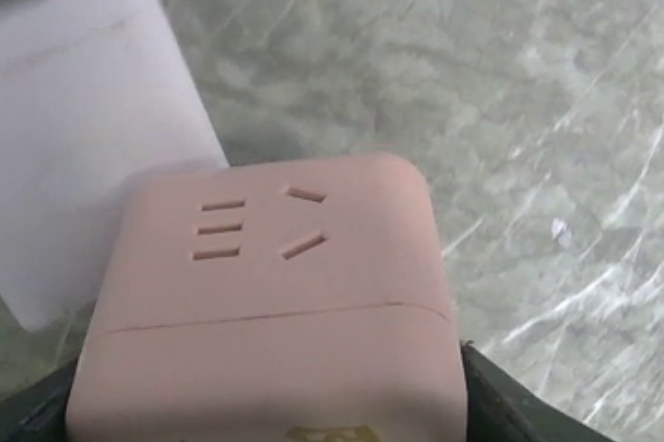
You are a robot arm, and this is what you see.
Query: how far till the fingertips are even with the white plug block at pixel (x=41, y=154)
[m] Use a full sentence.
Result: In the pointing direction, the distance still to close between the jaws and the white plug block at pixel (x=41, y=154) is 0.025 meters.
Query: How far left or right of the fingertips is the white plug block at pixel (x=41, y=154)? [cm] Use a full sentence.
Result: The arm's lateral step to align the jaws with the white plug block at pixel (x=41, y=154) is 5.0 centimeters left.
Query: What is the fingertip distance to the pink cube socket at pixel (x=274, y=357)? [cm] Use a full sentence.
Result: From the end effector fingertips to the pink cube socket at pixel (x=274, y=357) it is 4.5 centimeters.
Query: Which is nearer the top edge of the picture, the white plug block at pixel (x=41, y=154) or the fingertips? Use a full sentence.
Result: The white plug block at pixel (x=41, y=154) is closer to the top edge than the fingertips.
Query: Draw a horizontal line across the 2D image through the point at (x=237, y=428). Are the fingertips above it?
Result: Yes.
